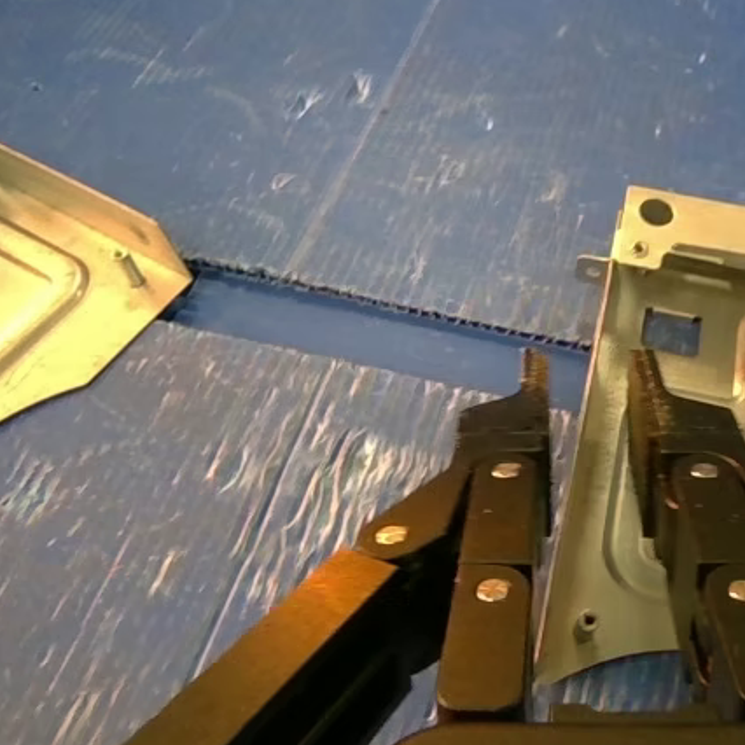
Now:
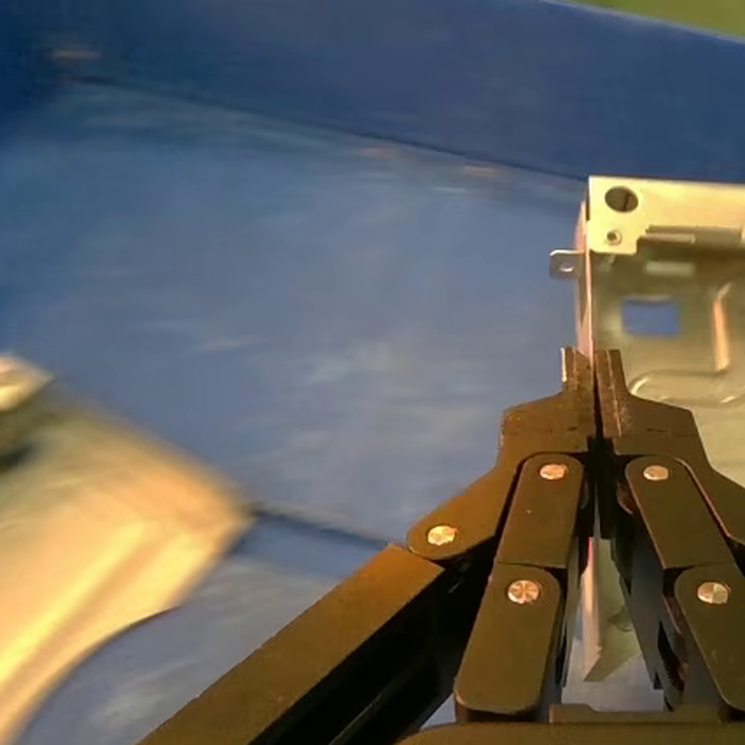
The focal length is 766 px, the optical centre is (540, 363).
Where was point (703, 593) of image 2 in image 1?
on the gripper
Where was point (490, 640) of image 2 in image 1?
on the gripper
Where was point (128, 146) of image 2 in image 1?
out of view
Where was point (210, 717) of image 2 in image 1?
on the gripper
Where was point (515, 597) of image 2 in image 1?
on the gripper
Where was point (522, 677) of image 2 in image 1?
on the gripper
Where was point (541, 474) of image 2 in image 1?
on the gripper
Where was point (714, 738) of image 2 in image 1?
on the gripper
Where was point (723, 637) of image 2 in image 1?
on the gripper
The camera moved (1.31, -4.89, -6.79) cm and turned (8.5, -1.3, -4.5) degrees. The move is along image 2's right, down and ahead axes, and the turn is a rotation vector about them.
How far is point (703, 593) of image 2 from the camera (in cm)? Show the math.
Match in image 1: it moves with the camera, so can't triangulate
Depth by eye ≈ 8.8 cm
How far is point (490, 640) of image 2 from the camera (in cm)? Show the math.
Match in image 1: it moves with the camera, so can't triangulate
Depth by eye ≈ 8.1 cm
